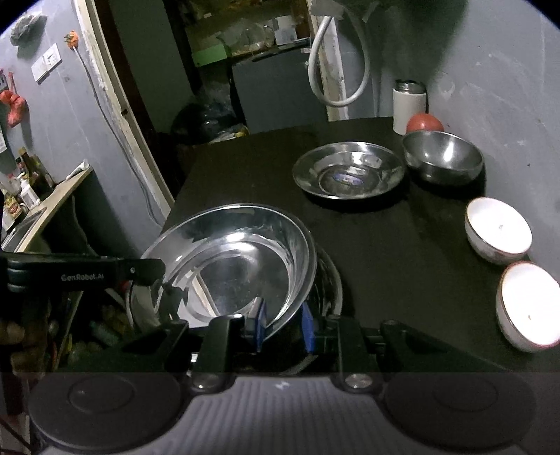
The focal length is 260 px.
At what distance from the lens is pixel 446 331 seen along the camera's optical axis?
187 mm

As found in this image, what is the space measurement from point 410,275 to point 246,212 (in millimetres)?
171

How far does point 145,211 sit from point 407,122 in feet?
3.364

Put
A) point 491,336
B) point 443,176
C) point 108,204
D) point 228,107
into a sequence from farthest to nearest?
point 228,107, point 108,204, point 443,176, point 491,336

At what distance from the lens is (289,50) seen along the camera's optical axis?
886mm

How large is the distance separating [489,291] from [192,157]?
1.842m

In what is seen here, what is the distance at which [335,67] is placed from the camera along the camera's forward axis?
658 millimetres

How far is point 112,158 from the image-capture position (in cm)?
81.7

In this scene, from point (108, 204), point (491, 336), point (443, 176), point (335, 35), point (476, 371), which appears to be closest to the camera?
point (476, 371)

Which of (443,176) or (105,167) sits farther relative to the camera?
(105,167)

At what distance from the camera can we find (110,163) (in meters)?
0.829

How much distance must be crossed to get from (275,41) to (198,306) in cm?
193.1

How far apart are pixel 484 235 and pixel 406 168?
0.172 m

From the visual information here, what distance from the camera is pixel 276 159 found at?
458mm

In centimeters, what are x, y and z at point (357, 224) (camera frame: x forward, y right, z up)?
(30.2, 8.9, 1.8)

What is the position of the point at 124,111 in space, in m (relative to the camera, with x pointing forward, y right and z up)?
(0.726, -0.568, 0.461)

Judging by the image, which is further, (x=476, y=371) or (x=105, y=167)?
(x=105, y=167)

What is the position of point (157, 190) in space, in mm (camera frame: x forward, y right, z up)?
(959, -507, 199)

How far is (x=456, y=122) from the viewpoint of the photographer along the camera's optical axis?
325mm

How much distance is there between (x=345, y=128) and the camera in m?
0.505

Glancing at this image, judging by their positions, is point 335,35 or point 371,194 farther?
point 335,35

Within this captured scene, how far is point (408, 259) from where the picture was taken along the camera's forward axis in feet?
0.824

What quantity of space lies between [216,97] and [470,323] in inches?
73.78
